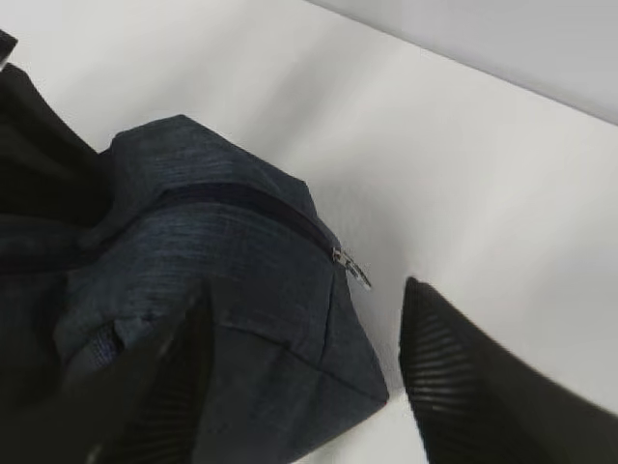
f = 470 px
- i need the depth for the spot at pixel [473, 346]
Reply in plain English.
- The range from the camera to the spot at pixel [473, 346] is 3.4 inches.
- Need to know if the spot at pixel [278, 130] is further from the camera than the spot at pixel [476, 156]. (yes/no)
- Yes.
- How far into the scene is the spot at pixel [343, 137], counting from the camera? Reply in plain English.
- The camera is separated from the spot at pixel [343, 137] by 15.1 inches.
- distance camera the spot at pixel [591, 390]
Reply in plain English.
- In camera coordinates, the spot at pixel [591, 390] has a depth of 10.4 inches.
- Can you measure the spot at pixel [343, 137] to the spot at pixel [278, 130]? Reply in plain English.
- Taking depth into account, the spot at pixel [343, 137] and the spot at pixel [278, 130] are 2.4 inches apart.
- Estimate, in the real 3D scene, the distance from the spot at pixel [300, 59] to the spot at pixel [344, 17]. Reply in plain English.
- The distance of the spot at pixel [300, 59] from the spot at pixel [344, 17] is about 2.2 inches.
- I want to know how far the spot at pixel [344, 17] is from the camera. Reply in plain English.
- The spot at pixel [344, 17] is at a depth of 17.3 inches.
- Depth estimate for the spot at pixel [300, 59], please. Reply in plain English.
- The distance between the camera and the spot at pixel [300, 59] comes out to 17.1 inches.
